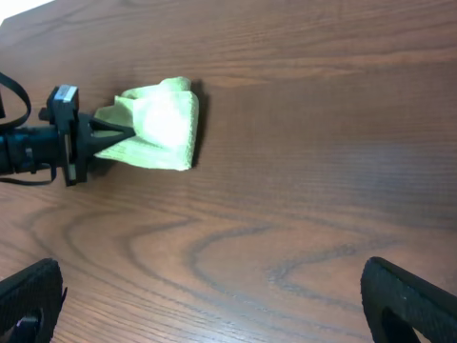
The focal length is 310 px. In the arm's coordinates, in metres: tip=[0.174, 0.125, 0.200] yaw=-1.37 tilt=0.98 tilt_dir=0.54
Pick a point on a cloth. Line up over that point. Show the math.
Cloth: at (155, 109)
Spot straight below the gripper: (317, 311)
Error right in the image ≈ -0.159 m
Error up in the image ≈ 0.240 m
Image right, in the arm's axes = (cos(yaw), sin(yaw)) = (cos(-1.37), sin(-1.37)) = (0.199, -0.980)
Image up, in the arm's axes = (-sin(yaw), cos(yaw)) = (0.980, 0.199)
Move = error right · image right + error up · image up = -0.159 · (0.199, -0.980) + 0.240 · (0.980, 0.199) = (0.204, 0.204) m
Goal = tip + move = (0.174, 0.125) + (0.204, 0.204) = (0.378, 0.329) m
Distance to move = √(0.204² + 0.204²) = 0.288 m
Already lined up (within 0.02 m)? 0.288 ≥ 0.02, so no
